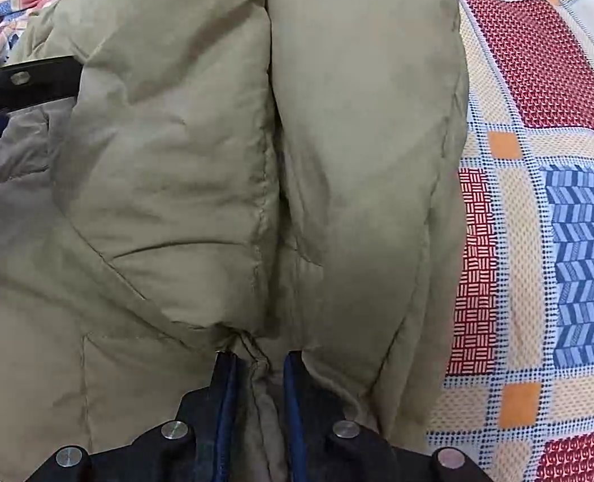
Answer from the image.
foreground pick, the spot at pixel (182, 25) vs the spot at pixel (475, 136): spot at pixel (182, 25)
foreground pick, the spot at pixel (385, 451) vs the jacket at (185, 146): spot at pixel (385, 451)
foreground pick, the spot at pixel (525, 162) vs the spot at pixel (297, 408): spot at pixel (297, 408)
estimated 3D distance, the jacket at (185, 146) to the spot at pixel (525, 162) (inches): 6
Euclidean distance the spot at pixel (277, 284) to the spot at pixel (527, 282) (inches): 4
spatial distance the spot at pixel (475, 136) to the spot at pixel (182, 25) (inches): 6
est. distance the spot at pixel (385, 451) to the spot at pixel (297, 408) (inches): 1
